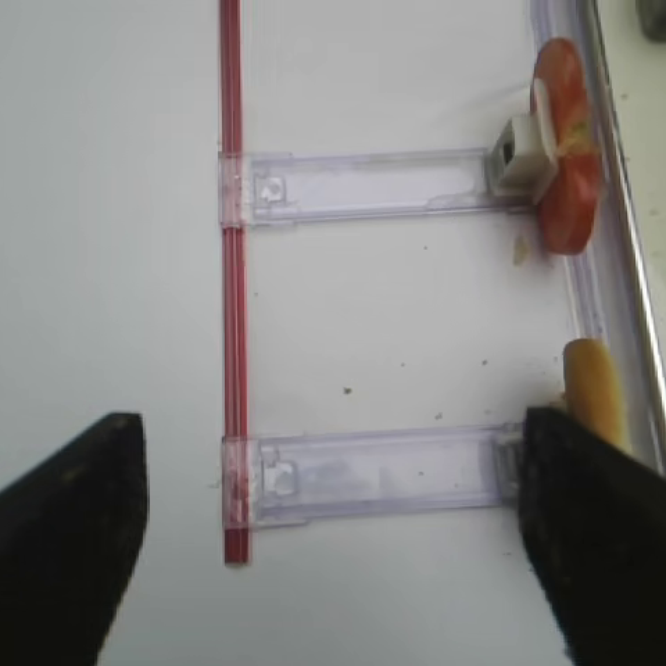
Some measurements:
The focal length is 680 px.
If I wanted my jaws lined up with the spare tomato slices at 566,172, how far would I slide sideways? In centimeters, please. Roughly is fine.
Close to 10cm right.

Left of the end effector or right of it, where's the red strip at 232,265?
From what I can see, left.

Tell me whether the hand should shift up or down, as the wrist camera sees it, to point at the spare tomato slices at 566,172.
Shift up, then it points at the spare tomato slices at 566,172.

Determine the axial distance between the fingertips and the red strip at 232,265. In centimeters, please. Roughly is fine.
21cm more.

